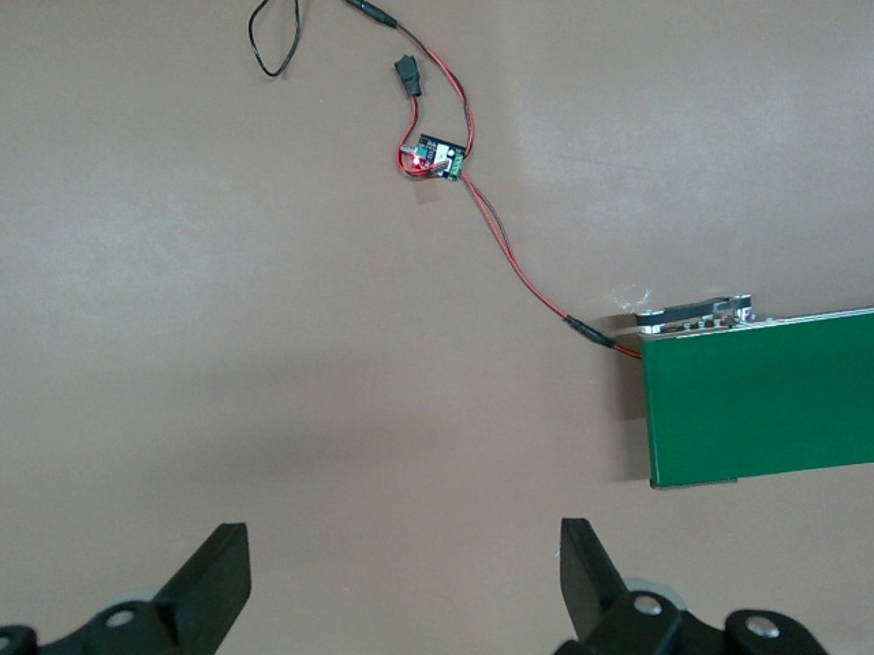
Moving straight along its axis, the tool tip reaches the level of the circuit board @ (437, 157) after 0.395 meters.
Measured left/right from the fingertips, the circuit board @ (437, 157) sits 0.006 meters to the right.
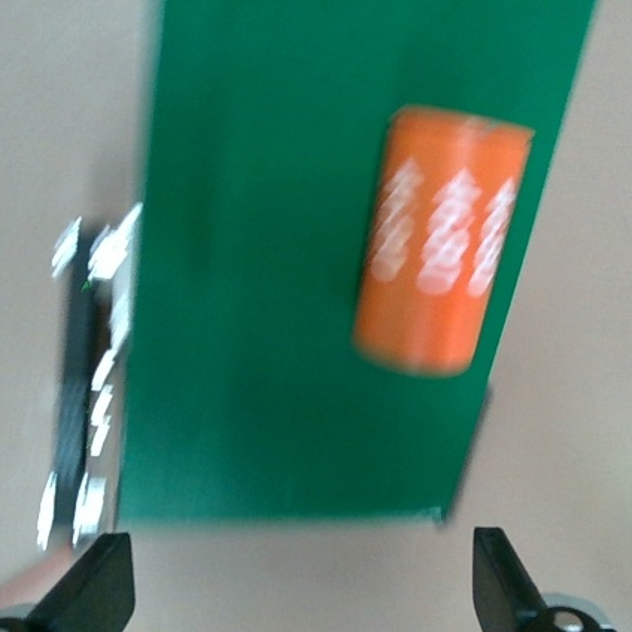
Moving straight along its axis, the tool tip reaches the level of the orange cylinder @ (438, 258) after 0.045 meters.
Measured left/right from the fingertips, the orange cylinder @ (438, 258) sits 0.044 meters to the right.
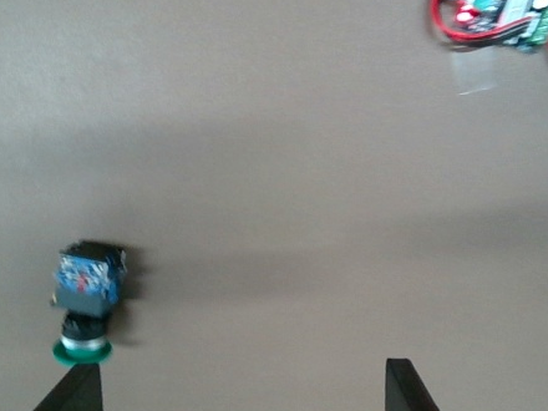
Moving straight along its axis, the tool tip reaches the level of the small circuit board @ (497, 6) after 0.113 meters.
Measured left/right from the fingertips, the small circuit board @ (497, 6) sits 0.132 meters to the right.
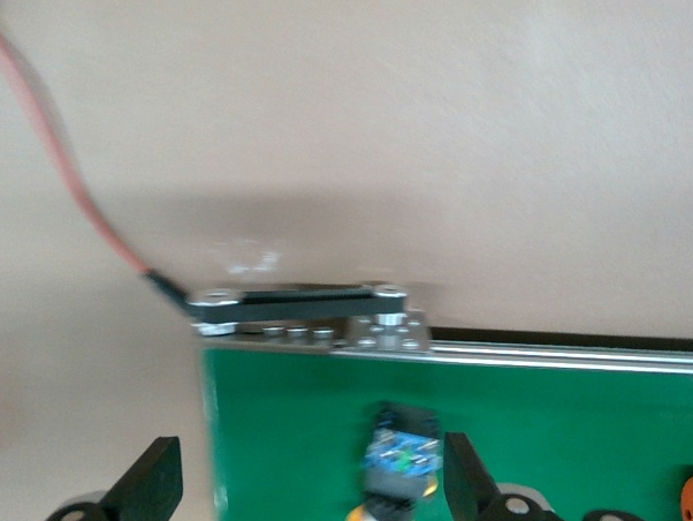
Moving straight along its axis, the tool tip reaches the level of the yellow-capped button @ (401, 469) after 0.074 meters.
Measured left/right from the fingertips, the yellow-capped button @ (401, 469) sits 0.042 meters to the right.
